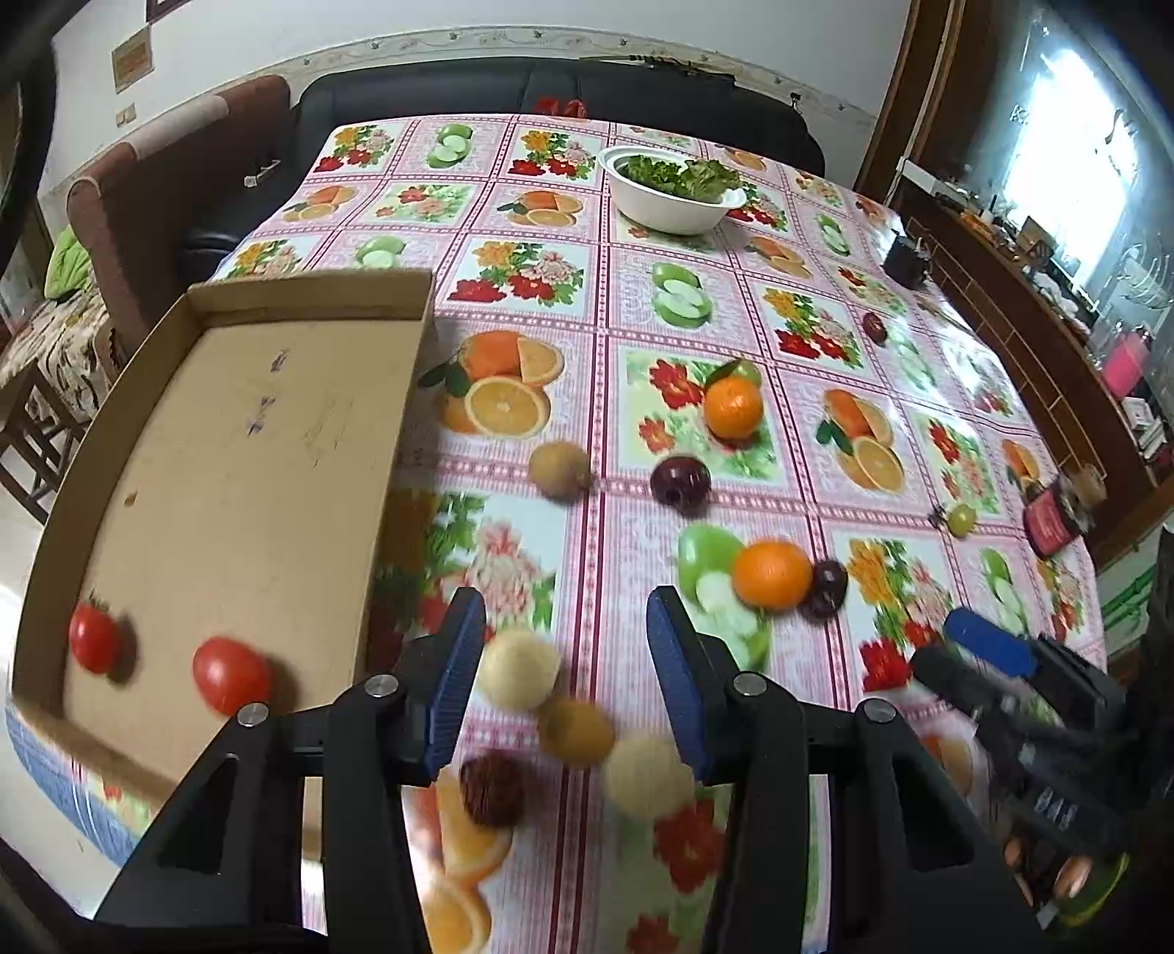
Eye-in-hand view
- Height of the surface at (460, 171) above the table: 1.5 cm
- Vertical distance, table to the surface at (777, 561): 3.0 cm
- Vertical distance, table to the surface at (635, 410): 0.0 cm
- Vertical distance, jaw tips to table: 5.5 cm
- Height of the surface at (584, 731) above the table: 2.2 cm
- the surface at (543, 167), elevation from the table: 1.9 cm
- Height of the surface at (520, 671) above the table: 2.7 cm
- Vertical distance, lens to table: 18.3 cm
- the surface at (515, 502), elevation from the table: 0.0 cm
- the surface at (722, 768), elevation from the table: 10.7 cm
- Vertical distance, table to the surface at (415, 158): 2.8 cm
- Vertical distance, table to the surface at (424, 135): 4.8 cm
